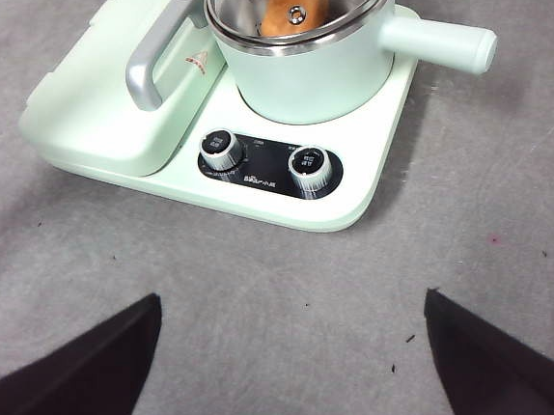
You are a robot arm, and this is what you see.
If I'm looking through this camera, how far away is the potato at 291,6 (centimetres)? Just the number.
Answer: 34.9
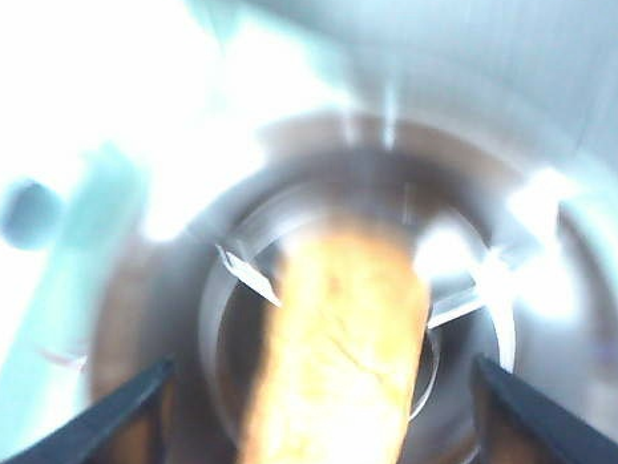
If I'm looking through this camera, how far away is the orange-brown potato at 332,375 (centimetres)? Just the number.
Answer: 16.7
